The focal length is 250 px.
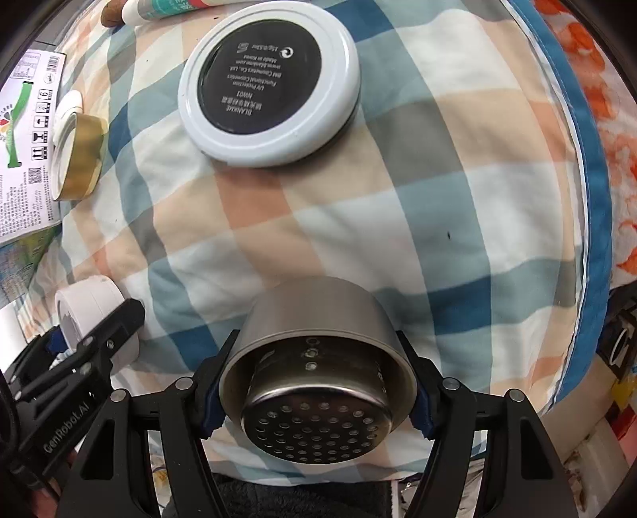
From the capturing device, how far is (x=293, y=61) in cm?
6.6

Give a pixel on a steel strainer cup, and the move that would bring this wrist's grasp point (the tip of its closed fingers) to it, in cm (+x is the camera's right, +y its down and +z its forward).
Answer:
(315,383), offset (-0.1, -0.5, -6.6)

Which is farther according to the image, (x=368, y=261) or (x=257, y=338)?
(x=368, y=261)

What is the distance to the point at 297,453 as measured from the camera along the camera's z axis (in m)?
0.078

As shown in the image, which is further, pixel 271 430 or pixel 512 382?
pixel 512 382

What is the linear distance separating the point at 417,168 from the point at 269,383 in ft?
0.318

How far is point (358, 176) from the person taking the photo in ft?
0.314

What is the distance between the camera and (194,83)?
0.071 meters

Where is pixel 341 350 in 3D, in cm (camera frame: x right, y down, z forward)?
(0.8, 2.5, 7.4)

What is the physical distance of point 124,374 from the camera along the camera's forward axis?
0.530 ft

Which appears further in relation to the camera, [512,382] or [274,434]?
[512,382]

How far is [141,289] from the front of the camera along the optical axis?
0.446ft

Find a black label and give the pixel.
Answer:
(269, 84)

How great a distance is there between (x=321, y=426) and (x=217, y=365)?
0.047 m

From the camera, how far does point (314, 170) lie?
3.91 inches

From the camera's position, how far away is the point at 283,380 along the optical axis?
6.6cm

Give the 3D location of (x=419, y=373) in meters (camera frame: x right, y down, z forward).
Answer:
(0.039, 0.039, 0.081)

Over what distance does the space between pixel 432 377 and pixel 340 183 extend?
3.38 inches

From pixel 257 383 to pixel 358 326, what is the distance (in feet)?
0.123
